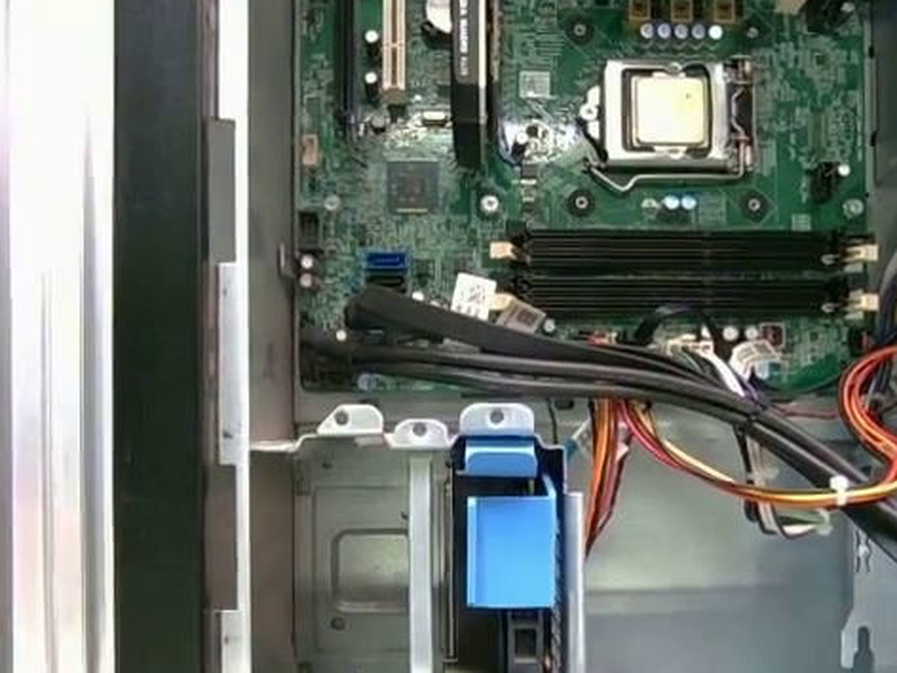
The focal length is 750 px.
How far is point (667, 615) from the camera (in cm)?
33.5
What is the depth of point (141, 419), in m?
0.16
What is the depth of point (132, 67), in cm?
15.8
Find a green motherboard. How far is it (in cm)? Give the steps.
Position in the image: (398, 211)
Edge pixels: (299, 150), (867, 150)
Apparent span = 867 - 299 = 568 px
Real span ≈ 24.5 cm
Depth = focal length × real span / apparent span = 750 × 24.5 / 568 = 32.4 cm
